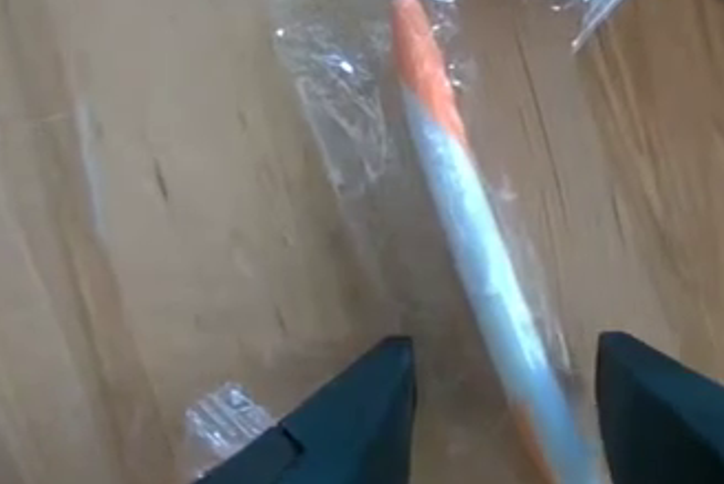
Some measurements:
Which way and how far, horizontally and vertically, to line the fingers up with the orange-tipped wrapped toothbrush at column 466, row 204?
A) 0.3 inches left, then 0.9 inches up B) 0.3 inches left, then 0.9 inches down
A
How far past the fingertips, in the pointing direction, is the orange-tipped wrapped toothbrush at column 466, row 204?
0.3 inches
